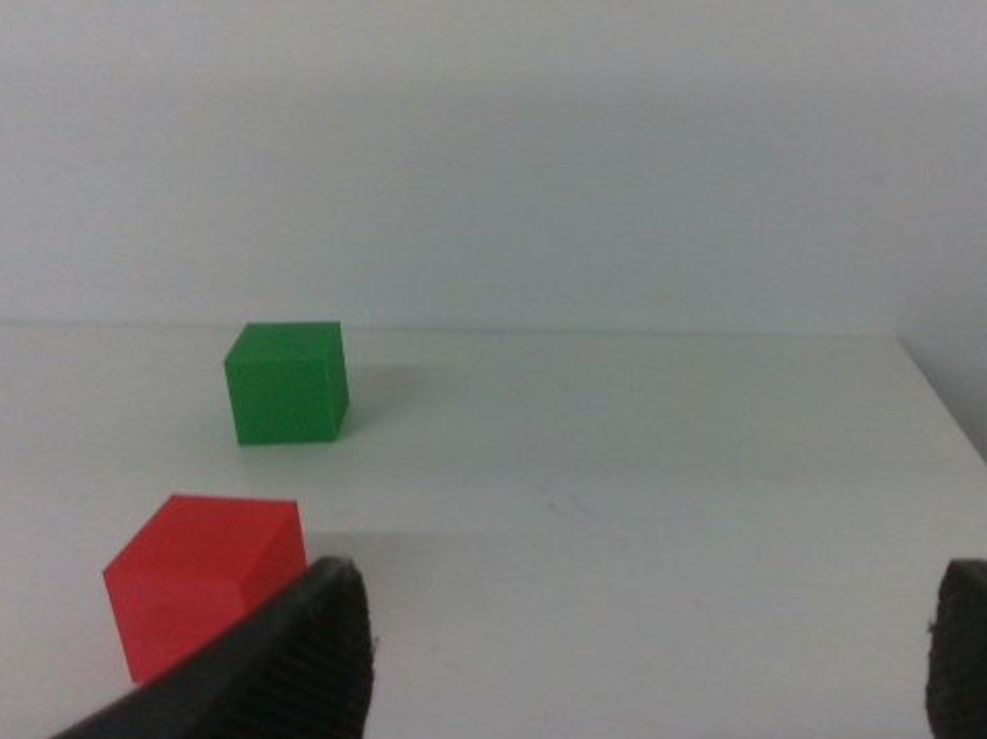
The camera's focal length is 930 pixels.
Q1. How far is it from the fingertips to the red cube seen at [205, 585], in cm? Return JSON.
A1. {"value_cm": 26.3}

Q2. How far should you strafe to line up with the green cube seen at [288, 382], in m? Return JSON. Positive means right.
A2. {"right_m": -0.178}

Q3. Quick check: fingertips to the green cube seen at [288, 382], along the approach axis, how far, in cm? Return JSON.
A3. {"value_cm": 36.2}

